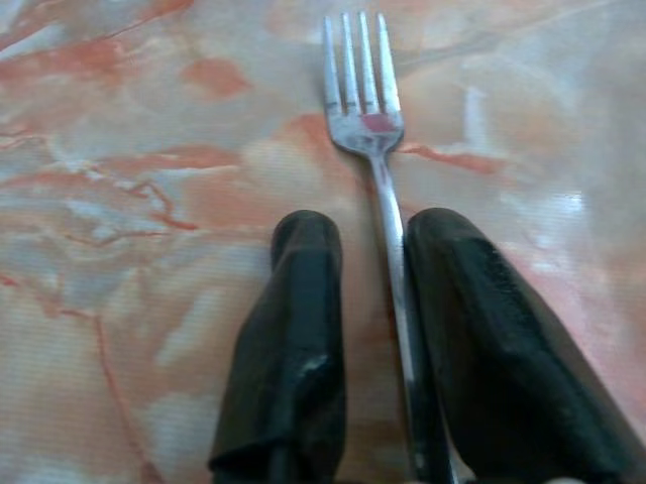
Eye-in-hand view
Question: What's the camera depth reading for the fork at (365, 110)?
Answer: 12.6 cm

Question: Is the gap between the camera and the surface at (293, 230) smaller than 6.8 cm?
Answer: no

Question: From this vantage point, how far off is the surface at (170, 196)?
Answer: 11.3 cm

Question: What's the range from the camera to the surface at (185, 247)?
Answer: 10.5 cm

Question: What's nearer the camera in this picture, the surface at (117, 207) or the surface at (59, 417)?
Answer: the surface at (59, 417)

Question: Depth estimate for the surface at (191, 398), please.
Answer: 8.5 cm

